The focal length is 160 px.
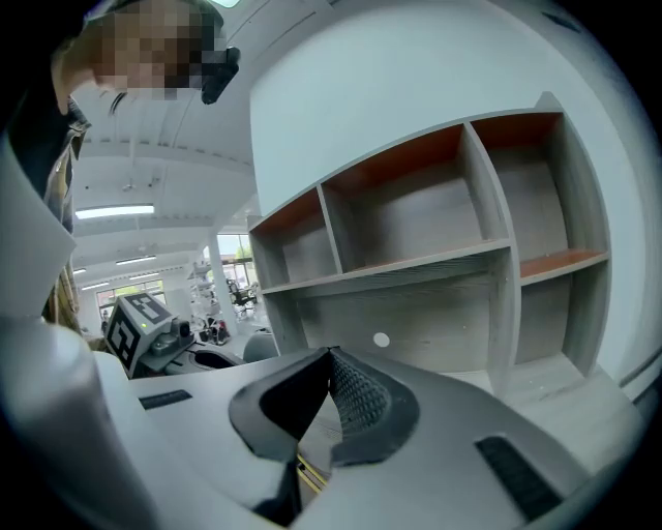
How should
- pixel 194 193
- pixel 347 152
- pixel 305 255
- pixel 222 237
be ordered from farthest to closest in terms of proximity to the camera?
pixel 222 237
pixel 194 193
pixel 305 255
pixel 347 152

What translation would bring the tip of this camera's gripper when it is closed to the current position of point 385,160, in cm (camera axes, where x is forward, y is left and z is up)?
(16.5, -11.5, 27.3)

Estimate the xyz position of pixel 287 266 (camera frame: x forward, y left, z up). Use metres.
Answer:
(0.596, 0.176, 0.008)

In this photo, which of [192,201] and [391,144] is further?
[192,201]

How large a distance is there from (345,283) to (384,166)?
0.32 metres

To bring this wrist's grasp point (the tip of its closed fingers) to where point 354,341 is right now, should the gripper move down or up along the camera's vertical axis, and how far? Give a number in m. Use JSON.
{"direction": "down", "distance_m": 0.186}

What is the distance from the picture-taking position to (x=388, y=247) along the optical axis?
0.39 metres

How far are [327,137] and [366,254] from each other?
16.15 inches

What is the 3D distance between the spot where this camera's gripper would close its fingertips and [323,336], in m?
0.49

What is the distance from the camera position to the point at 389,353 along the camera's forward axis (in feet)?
1.40

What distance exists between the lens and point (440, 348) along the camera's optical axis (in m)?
0.34

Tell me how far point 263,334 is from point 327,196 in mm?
854

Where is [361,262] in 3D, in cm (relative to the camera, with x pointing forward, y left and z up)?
(40.4, -7.7, 1.7)

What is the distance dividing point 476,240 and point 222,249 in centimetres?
455.9

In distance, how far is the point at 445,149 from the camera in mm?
234

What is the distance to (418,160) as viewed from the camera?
0.28m

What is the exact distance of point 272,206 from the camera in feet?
1.95

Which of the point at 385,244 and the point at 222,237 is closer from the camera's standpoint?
the point at 385,244

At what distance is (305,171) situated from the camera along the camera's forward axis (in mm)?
489

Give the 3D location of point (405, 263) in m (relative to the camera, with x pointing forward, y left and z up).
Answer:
(0.250, -0.126, 0.009)

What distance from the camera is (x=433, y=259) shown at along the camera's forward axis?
0.736 feet

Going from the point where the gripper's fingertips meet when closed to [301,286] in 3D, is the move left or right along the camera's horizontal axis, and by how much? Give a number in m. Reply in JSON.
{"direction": "left", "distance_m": 0.070}

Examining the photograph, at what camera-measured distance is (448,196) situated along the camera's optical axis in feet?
0.96

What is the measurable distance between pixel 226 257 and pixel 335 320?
13.637 feet

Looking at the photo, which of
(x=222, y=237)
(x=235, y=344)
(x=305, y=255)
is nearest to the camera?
(x=305, y=255)

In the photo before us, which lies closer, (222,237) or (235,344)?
(235,344)

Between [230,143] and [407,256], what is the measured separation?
2.42m
